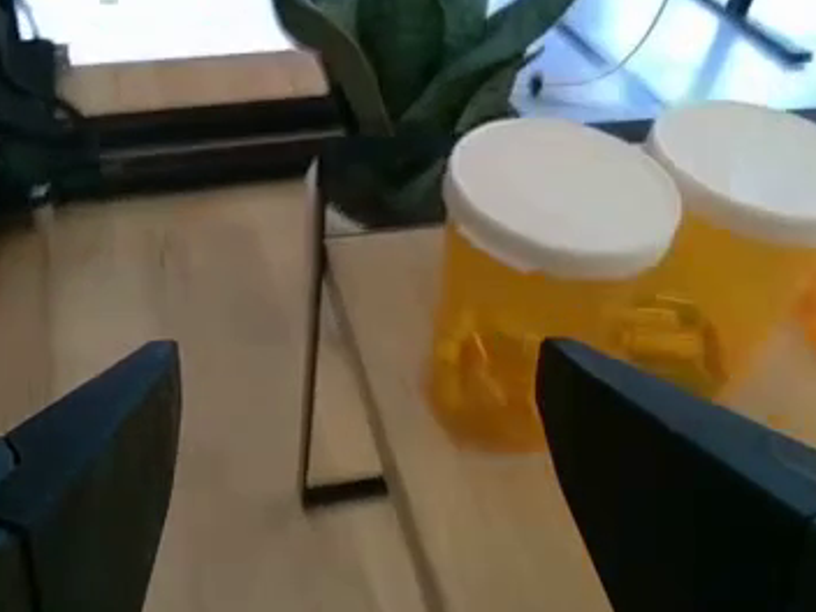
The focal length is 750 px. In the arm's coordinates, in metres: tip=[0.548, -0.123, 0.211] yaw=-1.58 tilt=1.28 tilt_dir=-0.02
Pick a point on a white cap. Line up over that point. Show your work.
White cap: at (559, 200)
Going straight down, the gripper lands: below the picture
Error right in the picture ≈ 0.039 m
Error up in the picture ≈ 0.043 m
Picture right, in the arm's axes = (cos(yaw), sin(yaw)) = (cos(-1.58), sin(-1.58)) = (-0.009, -1.000)
Picture up, in the arm's axes = (-sin(yaw), cos(yaw)) = (1.000, -0.009)
Move = error right × picture right + error up × picture up = 0.039 × (-0.009, -1.000) + 0.043 × (1.000, -0.009) = (0.043, -0.039) m
Target = tip + move = (0.548, -0.123) + (0.043, -0.039) = (0.591, -0.162) m
Length of the move = √(0.043² + (-0.039)²) = 0.058 m
Lined up before the move (within 0.02 m)? 0.058 ≥ 0.02, so no
